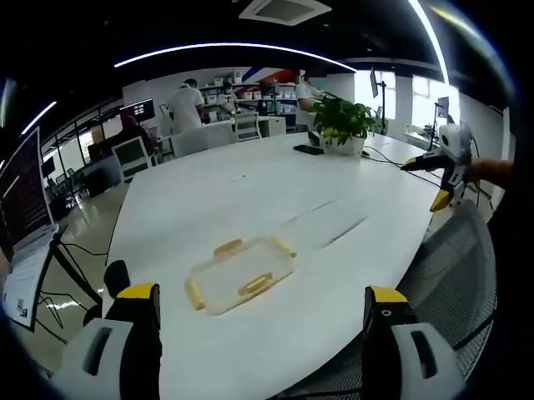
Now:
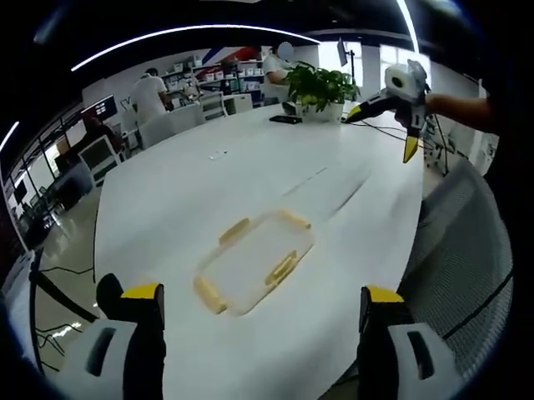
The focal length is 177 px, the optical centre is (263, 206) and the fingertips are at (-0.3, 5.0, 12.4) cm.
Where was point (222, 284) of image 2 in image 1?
[205, 288]
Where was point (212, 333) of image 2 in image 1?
[187, 324]
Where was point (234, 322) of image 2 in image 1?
[208, 320]
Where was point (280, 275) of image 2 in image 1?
[254, 290]
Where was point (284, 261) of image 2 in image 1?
[257, 279]
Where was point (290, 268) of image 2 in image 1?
[265, 287]
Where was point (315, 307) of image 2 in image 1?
[278, 324]
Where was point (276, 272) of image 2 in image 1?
[249, 286]
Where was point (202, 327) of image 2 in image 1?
[181, 318]
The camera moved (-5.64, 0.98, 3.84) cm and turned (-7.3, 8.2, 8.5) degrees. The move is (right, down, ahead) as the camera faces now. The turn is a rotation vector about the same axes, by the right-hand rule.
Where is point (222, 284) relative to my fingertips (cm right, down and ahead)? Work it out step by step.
Same point in image 1: (205, 288)
Lens distortion: noticeable, but triangulation still works here
With the camera's turn undone = (205, 288) rotated by (7.3, -8.2, -8.5) degrees = (191, 275)
Shift in x = 191 - 222 = -31 px
Pixels from centre = 191 - 263 = -72 px
Depth = (focal length * move right - pixels from centre * move ahead) / shift = (177 * (-5.64) - (-72) * 3.84) / (-31) = (-998.28 - (-276.48)) / (-31) = -721.8 / (-31) = 23.3 cm
Right of the camera: about -6.1 cm
Down from the camera: about 11.3 cm
Offset = (right, down, depth) - fingertips = (-6.1, 11.3, 23.3) - (-0.3, 5.0, 12.4) = (-5.8, 6.3, 10.9) cm
Is that point where the fingertips would close? no
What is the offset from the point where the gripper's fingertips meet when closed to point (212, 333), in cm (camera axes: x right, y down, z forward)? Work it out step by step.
Same point in image 1: (187, 324)
Lens distortion: too large to triangulate
Estimated depth: about 17.4 cm
Right of the camera: about -6.5 cm
Down from the camera: about 16.2 cm
Offset = (right, down, depth) - fingertips = (-6.5, 16.2, 17.4) - (-0.3, 5.0, 12.4) = (-6.2, 11.2, 5.0) cm
Is that point where the fingertips would close? no
